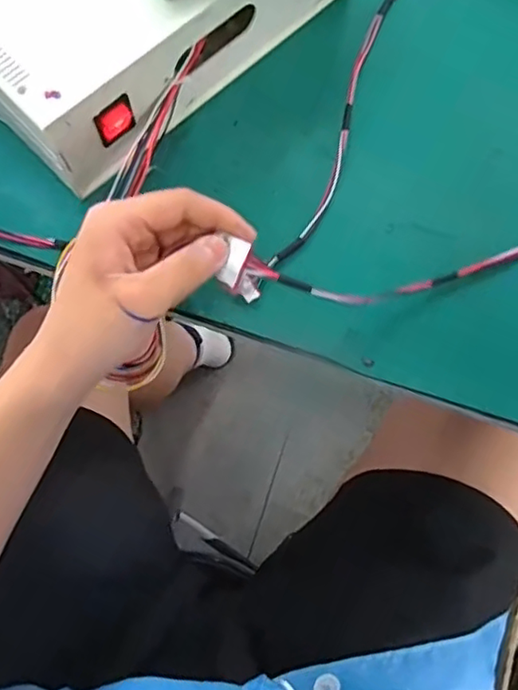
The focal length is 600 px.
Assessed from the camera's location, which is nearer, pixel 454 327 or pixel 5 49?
pixel 5 49

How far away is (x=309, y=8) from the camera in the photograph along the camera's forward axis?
1.380 ft

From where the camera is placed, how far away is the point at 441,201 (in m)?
0.40

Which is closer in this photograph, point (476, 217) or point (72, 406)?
point (72, 406)

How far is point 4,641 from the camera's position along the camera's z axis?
0.53 metres

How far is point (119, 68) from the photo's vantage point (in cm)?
32.5

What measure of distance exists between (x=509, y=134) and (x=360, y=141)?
0.349ft

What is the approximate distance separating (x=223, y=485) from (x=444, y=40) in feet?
2.59

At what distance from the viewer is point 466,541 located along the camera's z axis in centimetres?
48.8

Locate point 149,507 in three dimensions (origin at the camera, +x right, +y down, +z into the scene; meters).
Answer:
(-0.107, 0.158, 0.598)

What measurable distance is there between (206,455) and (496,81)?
2.565ft

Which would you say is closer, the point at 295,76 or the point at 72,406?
the point at 72,406

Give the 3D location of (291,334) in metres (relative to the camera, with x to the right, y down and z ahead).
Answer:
(0.020, -0.007, 0.375)

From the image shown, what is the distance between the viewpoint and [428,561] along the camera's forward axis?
1.603 ft

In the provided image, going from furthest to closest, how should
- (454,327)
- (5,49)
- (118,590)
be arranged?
(118,590)
(454,327)
(5,49)

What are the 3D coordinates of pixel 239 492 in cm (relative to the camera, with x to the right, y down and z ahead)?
(-3.3, 24.7, 103.3)

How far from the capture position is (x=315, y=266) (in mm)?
386

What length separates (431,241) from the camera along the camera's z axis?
15.65 inches

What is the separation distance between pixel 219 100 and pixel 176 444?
0.75 metres

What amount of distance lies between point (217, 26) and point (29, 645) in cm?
52.4

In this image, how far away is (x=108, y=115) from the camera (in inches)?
13.71

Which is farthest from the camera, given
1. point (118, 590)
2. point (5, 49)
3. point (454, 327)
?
point (118, 590)

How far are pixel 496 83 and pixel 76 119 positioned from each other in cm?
29.1
